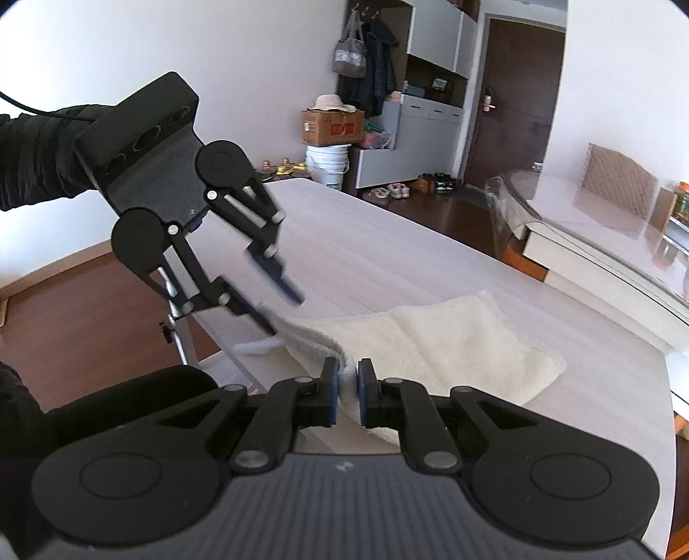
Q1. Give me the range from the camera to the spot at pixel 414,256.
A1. ~17.0 inches.

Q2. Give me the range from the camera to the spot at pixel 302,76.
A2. ~72.6 inches.

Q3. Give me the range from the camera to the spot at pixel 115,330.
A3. ~43.9 inches.

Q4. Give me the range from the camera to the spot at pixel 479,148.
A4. ~122.7 inches.

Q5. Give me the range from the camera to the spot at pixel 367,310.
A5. ~12.5 inches.

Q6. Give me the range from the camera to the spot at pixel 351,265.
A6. ~15.4 inches.

